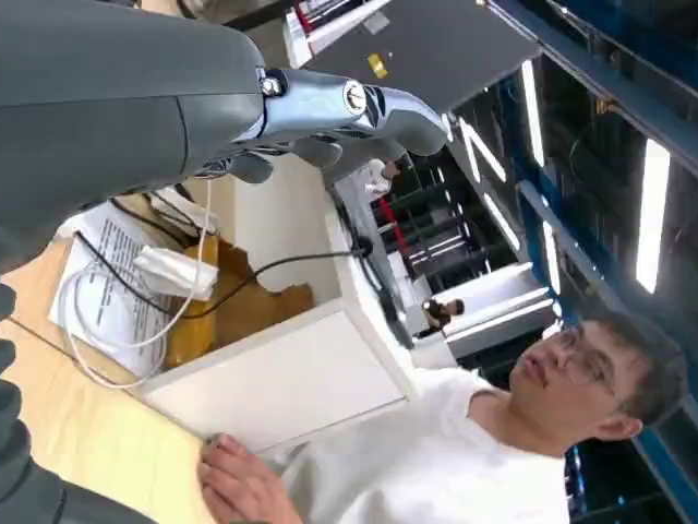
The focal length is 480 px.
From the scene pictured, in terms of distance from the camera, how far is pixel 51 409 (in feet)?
1.173

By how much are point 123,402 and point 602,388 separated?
2.046ft

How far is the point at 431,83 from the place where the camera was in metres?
0.534

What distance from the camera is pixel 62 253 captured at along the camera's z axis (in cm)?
43.5

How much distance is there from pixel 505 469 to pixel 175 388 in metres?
0.521

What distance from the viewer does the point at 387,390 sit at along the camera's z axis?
535 millimetres

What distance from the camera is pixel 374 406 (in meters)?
0.551

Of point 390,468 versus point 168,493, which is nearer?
point 168,493

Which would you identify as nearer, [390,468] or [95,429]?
[95,429]

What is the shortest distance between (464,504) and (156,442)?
18.03 inches

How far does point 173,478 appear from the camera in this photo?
1.500 feet

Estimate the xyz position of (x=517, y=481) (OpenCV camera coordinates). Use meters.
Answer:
(0.249, 0.327, 0.713)

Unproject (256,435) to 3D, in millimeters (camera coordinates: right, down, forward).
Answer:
(-109, 203, 549)

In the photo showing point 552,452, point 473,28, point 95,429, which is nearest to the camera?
point 95,429

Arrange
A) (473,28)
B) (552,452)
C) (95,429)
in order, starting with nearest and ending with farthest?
(95,429) → (473,28) → (552,452)

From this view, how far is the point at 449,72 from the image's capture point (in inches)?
20.66

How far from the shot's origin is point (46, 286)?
0.401 metres

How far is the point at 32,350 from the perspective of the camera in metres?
0.361

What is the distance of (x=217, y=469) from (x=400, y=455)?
1.137ft

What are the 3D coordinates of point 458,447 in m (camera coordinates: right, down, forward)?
(0.172, 0.292, 0.755)

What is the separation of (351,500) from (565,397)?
0.351 meters

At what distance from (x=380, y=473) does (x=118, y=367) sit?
1.481 ft

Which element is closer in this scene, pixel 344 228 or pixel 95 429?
pixel 95 429
